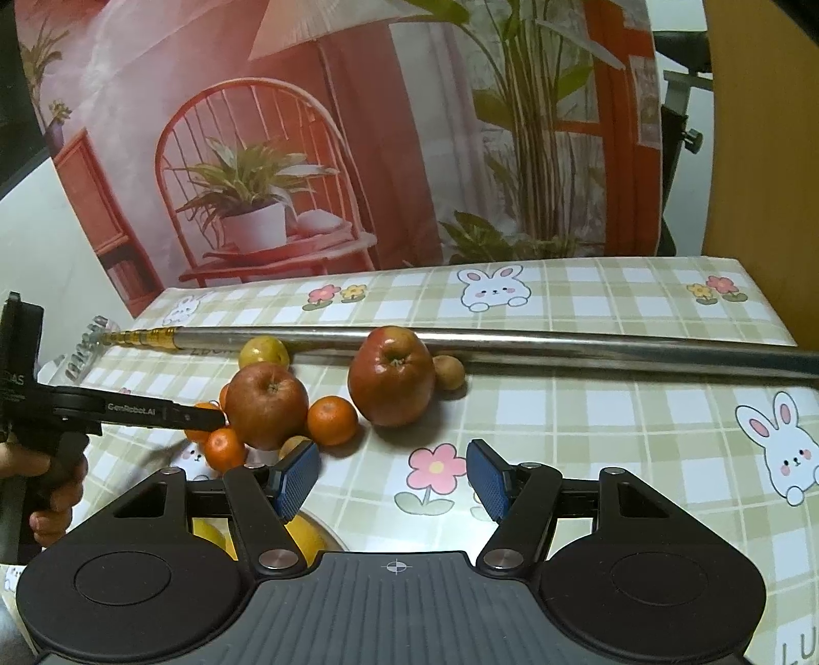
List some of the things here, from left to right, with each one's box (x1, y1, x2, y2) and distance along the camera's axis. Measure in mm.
- long metal pole: [99, 326, 819, 382]; 258 mm
- small orange tangerine: [200, 427, 247, 474]; 281 mm
- round plate: [207, 509, 349, 551]; 203 mm
- red apple: [225, 362, 309, 451]; 265 mm
- yellow fruit: [239, 336, 290, 369]; 340 mm
- red apple: [348, 326, 435, 427]; 254 mm
- yellow fruit: [433, 355, 465, 391]; 294 mm

